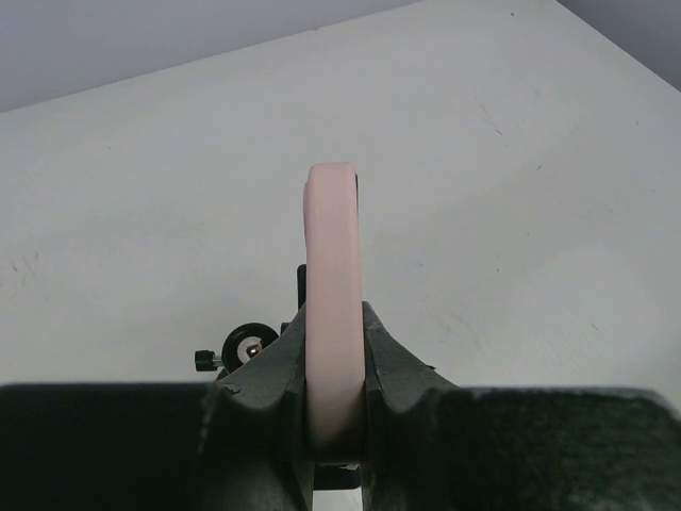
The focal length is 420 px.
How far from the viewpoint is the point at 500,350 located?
1.226 feet

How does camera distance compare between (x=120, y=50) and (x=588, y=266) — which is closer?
(x=588, y=266)

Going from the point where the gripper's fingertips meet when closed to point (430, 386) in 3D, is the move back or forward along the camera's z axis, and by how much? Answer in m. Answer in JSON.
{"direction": "back", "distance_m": 0.074}

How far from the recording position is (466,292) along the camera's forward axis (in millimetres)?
400

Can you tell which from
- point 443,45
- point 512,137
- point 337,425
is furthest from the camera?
point 443,45

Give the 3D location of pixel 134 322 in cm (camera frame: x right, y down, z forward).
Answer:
(-18.3, 5.2, 36.5)

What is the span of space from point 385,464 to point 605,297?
0.429 metres

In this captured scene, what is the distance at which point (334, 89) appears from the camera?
53.0cm

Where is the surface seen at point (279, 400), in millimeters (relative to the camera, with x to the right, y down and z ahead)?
(-10, 21, 65)

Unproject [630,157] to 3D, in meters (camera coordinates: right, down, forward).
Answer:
(0.352, -0.129, 0.506)

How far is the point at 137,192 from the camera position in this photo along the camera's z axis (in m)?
0.433

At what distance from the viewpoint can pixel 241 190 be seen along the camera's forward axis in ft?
1.453

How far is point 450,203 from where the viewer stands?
453mm

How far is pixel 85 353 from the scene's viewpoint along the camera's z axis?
13.72 inches

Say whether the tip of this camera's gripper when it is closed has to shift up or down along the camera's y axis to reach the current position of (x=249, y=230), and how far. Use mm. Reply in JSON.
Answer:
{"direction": "up", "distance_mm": 49}

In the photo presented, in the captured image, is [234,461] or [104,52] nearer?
[234,461]

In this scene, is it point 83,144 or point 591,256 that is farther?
point 83,144

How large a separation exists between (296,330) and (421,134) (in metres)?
0.439

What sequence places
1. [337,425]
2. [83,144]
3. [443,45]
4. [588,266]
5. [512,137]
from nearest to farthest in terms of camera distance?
[337,425] → [588,266] → [83,144] → [512,137] → [443,45]

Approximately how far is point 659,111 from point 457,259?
39.2cm

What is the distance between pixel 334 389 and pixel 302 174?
39.3 centimetres

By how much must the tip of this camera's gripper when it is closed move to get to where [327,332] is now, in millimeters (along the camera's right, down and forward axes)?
(-2, -2, -57)

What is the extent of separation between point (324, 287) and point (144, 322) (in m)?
0.319

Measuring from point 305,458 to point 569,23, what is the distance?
78.2cm

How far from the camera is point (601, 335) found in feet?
1.267

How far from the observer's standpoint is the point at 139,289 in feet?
1.248

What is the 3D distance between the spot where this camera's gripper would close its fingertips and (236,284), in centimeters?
25.8
